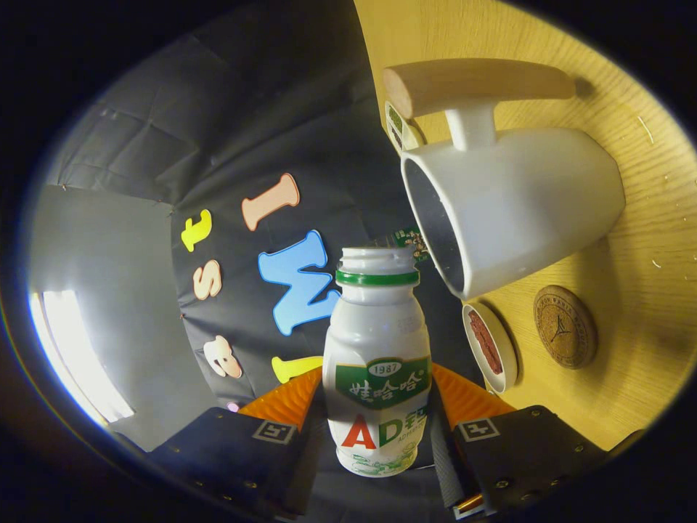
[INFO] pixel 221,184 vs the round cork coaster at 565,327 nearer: The round cork coaster at 565,327
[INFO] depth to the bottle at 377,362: 0.092 m
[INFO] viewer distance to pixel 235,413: 0.067 m
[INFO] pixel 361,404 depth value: 0.092 m
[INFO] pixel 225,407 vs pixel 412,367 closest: Pixel 412,367
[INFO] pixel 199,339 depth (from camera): 1.016 m
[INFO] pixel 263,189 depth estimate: 0.966 m
